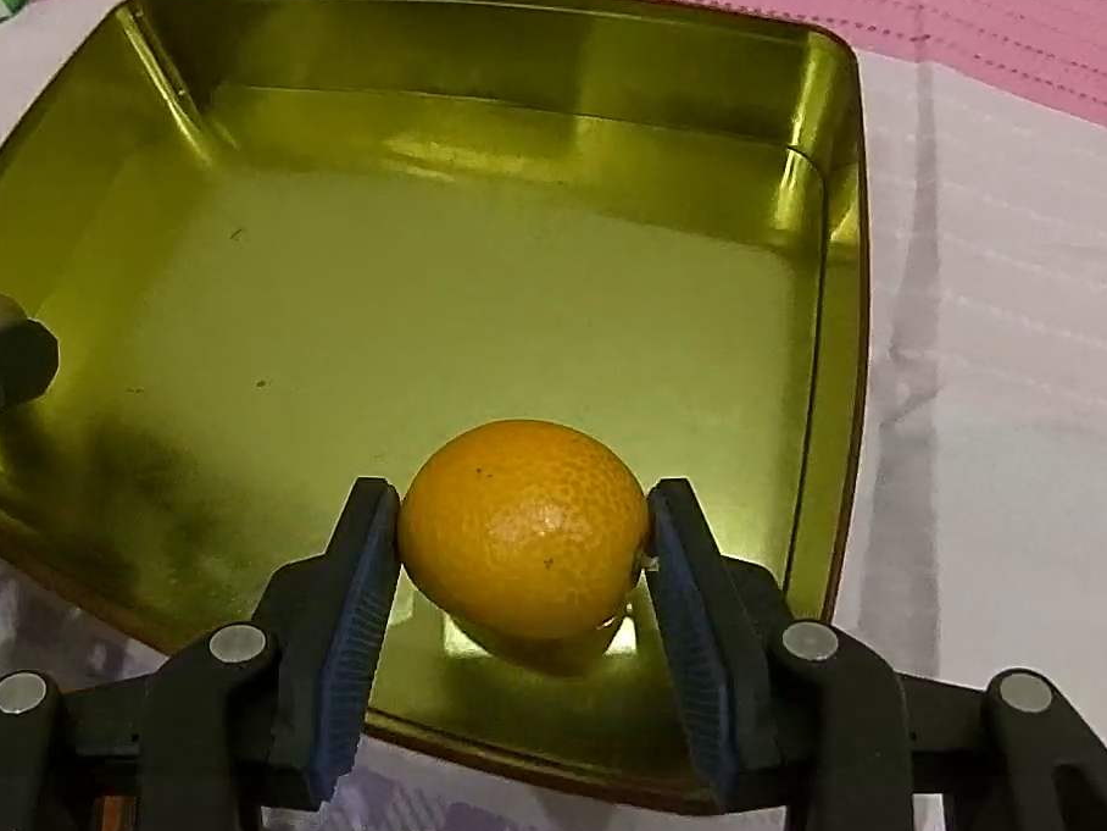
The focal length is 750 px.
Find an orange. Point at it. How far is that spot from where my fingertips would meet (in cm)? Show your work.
Where the fingertips would meet: at (525, 514), depth: about 12.9 cm
Orange: at (521, 532), depth: about 10.0 cm
Ahead = object depth - fingertip depth = 10.0 - 12.9 = -2.9 cm
Right of the fingertips: about -0.1 cm
Down from the fingertips: about -0.6 cm
Total distance = sqrt(ahead^2 + right^2 + down^2) = sqrt((-2.9)^2 + (-0.1)^2 + (-0.6)^2) = 3.0 cm
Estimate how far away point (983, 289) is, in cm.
18.1
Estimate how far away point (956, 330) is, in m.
0.176
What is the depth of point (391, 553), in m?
0.109
